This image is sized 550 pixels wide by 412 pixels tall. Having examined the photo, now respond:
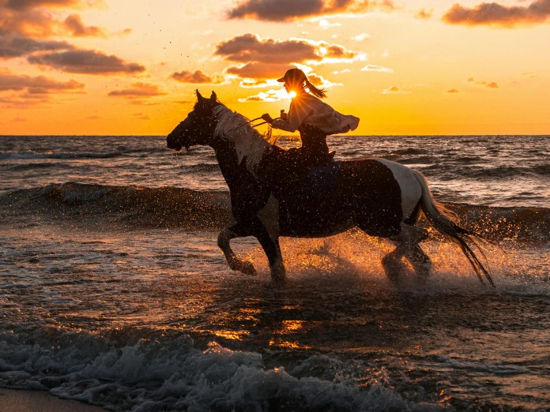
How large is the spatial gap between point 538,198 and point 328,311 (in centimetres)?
1223

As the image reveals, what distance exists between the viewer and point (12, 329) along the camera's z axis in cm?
555

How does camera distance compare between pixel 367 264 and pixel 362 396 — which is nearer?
pixel 362 396

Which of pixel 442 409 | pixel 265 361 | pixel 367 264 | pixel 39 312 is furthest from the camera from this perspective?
pixel 367 264

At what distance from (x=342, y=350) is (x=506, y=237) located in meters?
7.69

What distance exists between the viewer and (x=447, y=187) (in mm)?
19632

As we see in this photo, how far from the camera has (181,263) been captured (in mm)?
8893

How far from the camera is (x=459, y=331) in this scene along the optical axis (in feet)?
17.3

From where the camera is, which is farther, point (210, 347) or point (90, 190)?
point (90, 190)

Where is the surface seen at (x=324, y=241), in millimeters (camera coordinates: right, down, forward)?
(748, 532, 8484)

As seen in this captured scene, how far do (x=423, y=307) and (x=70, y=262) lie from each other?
5591 millimetres

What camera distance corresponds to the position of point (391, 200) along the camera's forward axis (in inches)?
254

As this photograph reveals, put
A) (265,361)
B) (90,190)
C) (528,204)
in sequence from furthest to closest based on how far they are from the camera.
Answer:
(90,190) → (528,204) → (265,361)

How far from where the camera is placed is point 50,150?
55929 mm

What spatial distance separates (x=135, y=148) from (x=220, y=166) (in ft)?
176

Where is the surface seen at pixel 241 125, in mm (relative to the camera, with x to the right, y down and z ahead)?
(-391, -944, 6540)

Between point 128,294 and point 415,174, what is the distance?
3766mm

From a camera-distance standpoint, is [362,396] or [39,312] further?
[39,312]

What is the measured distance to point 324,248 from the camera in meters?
8.42

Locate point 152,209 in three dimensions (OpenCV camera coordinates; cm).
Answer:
(-328, 10, 1511)

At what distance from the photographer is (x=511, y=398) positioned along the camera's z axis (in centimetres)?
383

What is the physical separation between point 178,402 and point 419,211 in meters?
3.76

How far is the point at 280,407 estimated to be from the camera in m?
4.03
